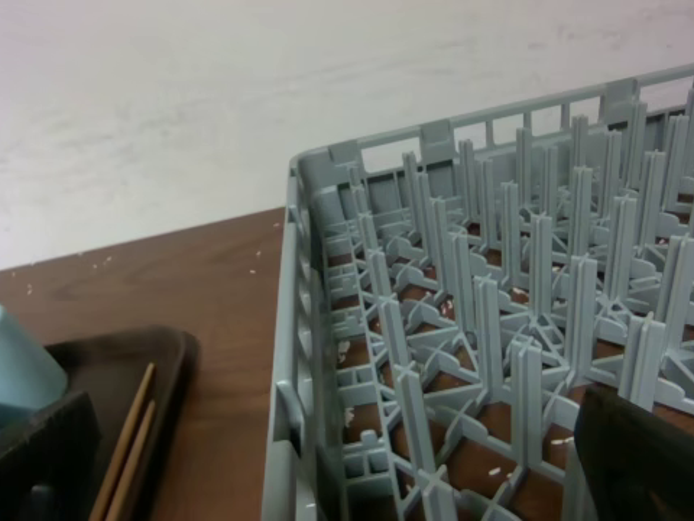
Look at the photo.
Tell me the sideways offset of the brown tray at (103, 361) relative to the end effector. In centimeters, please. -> left 20.6 cm
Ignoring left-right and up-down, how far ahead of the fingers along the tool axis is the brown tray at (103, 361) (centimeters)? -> 25.9 cm
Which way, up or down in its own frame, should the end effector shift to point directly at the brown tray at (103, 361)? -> down
